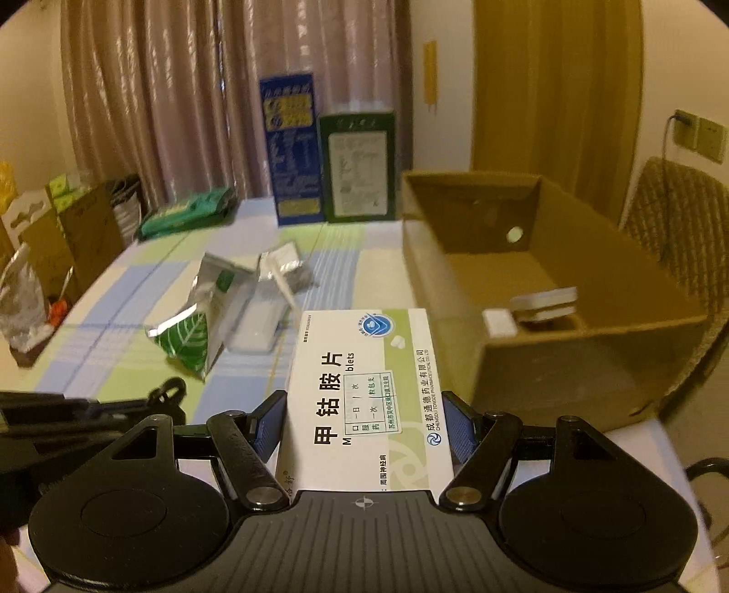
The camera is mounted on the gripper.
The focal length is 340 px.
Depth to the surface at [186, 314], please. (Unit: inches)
13.4 inches

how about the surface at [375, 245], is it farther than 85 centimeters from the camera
no

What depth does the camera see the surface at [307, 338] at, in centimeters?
15.9 centimeters

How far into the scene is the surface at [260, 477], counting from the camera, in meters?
0.063 meters

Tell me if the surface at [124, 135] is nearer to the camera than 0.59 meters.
no

